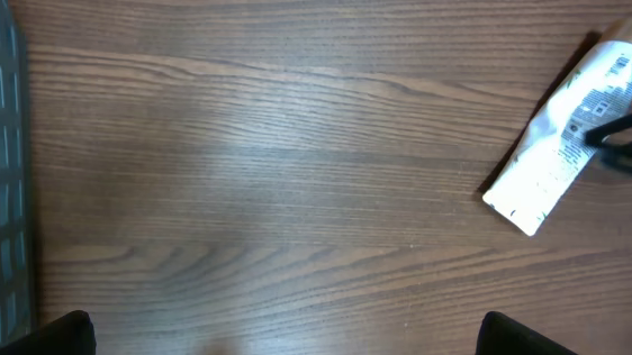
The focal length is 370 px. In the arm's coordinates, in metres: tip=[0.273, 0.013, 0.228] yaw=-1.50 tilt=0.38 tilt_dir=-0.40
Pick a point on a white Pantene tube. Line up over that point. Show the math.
White Pantene tube: at (590, 99)
Going straight down, the gripper lands at: (231, 209)
Gap right in the picture ~ 0.340 m
Gap up in the picture ~ 0.104 m
Picture right, in the arm's axes = (cos(yaw), sin(yaw)) = (cos(-1.50), sin(-1.50)) = (0.071, -0.997)
Picture up, in the arm's axes = (-sin(yaw), cos(yaw)) = (0.997, 0.071)
Move = gap right * picture right + gap up * picture up = 0.340 * (0.071, -0.997) + 0.104 * (0.997, 0.071) = (0.128, -0.332) m
New position = tip + move = (0.273, 0.013) + (0.128, -0.332) = (0.401, -0.319) m
Distance to move = sqrt(0.128**2 + (-0.332)**2) = 0.356 m
Lined up to begin with (within 0.02 m)? 0.356 >= 0.02, so no
